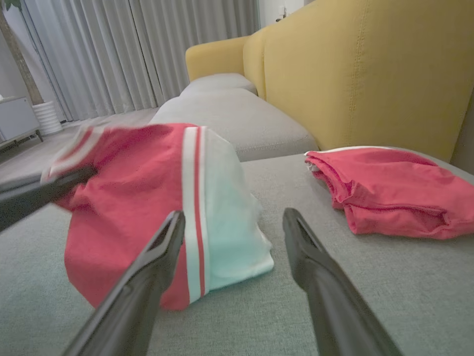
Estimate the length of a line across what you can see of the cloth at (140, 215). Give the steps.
Actual size: about 14.0 cm
Edge pixels: (68, 235), (246, 187)
Apparent size = sqrt((246 - 68)^2 + (235 - 187)^2) = 184 px
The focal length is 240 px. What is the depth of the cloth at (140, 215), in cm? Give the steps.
Depth = focal length * actual size / apparent size = 240 * 14.0 / 184 = 18.3 cm
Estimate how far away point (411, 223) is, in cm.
22.2
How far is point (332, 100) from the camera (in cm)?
59.4
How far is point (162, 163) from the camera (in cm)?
18.1
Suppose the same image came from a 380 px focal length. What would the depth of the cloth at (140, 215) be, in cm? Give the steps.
Depth = focal length * actual size / apparent size = 380 * 14.0 / 184 = 28.9 cm
